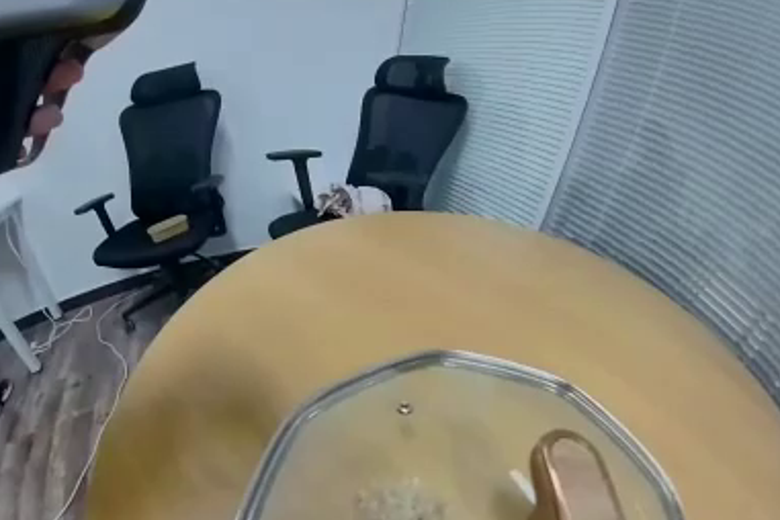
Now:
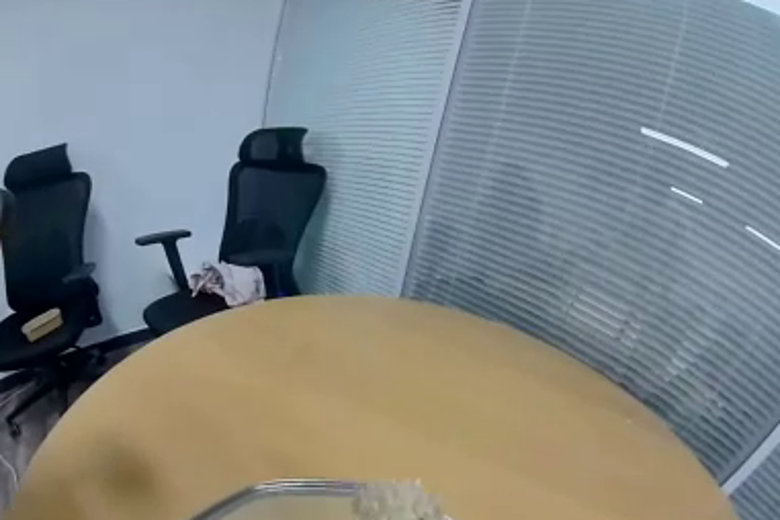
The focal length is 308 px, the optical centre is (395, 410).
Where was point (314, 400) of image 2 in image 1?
[476, 301]
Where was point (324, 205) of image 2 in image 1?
[461, 140]
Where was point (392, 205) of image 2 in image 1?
[537, 146]
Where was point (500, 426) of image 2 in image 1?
[650, 372]
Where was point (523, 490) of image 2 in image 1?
[672, 433]
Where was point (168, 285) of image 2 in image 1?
[294, 204]
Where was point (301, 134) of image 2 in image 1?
[443, 63]
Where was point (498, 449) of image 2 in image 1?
[650, 390]
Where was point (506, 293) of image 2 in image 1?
[651, 255]
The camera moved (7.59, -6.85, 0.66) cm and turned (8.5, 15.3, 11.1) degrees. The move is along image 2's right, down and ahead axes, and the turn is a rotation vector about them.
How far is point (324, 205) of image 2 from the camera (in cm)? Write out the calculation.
Same point in image 1: (461, 140)
Lens distortion: too large to triangulate
Depth ≈ 112.9 cm
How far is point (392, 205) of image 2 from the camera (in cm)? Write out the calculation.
Same point in image 1: (537, 146)
Lens distortion: too large to triangulate
Depth ≈ 92.3 cm
